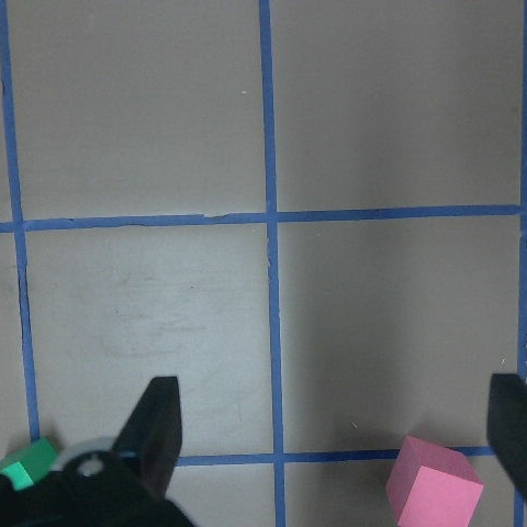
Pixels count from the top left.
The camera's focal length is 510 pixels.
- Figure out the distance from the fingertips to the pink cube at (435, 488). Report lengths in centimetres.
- 34 centimetres.
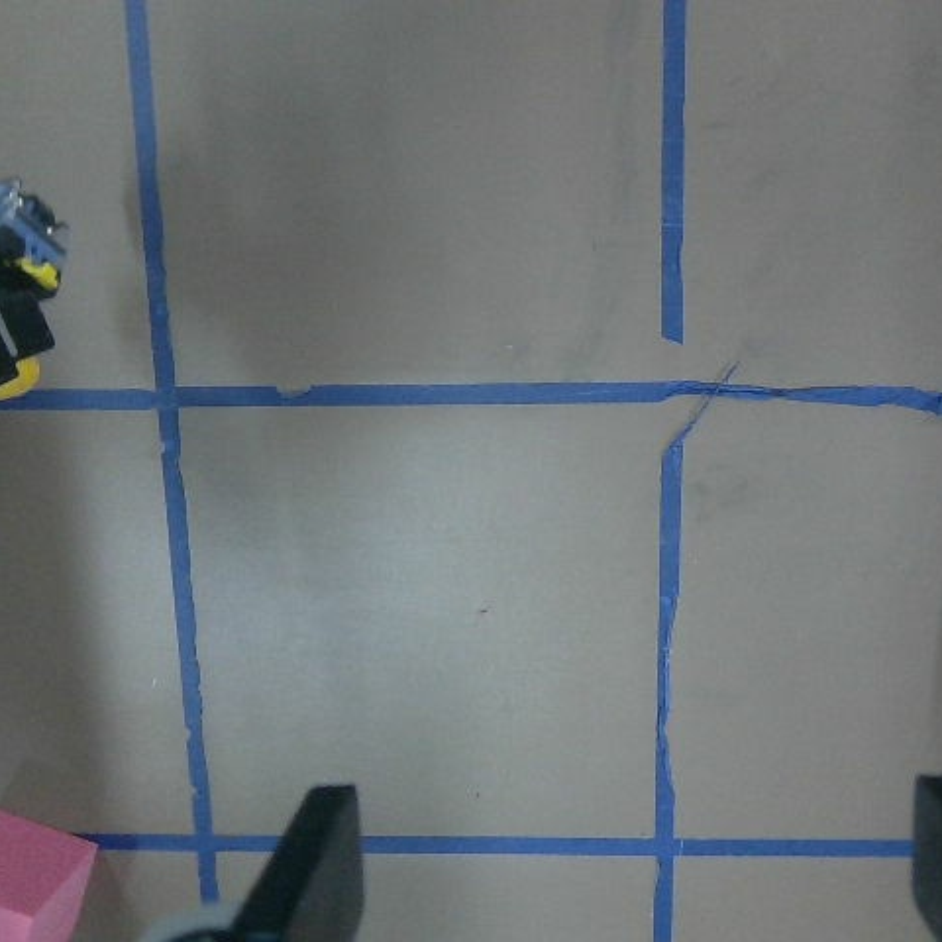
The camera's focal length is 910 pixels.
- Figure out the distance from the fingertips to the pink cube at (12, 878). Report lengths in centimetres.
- 41 centimetres.
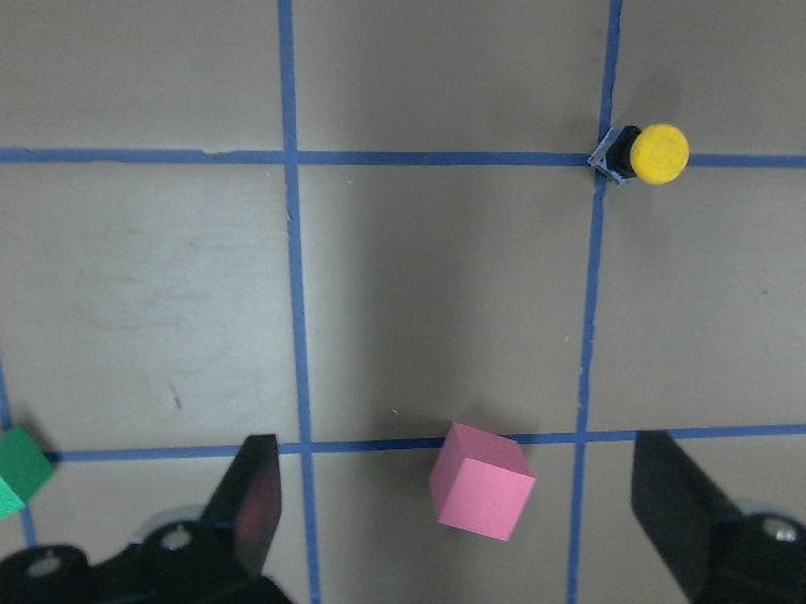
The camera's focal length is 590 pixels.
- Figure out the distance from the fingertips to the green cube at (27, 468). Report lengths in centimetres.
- 44 centimetres.
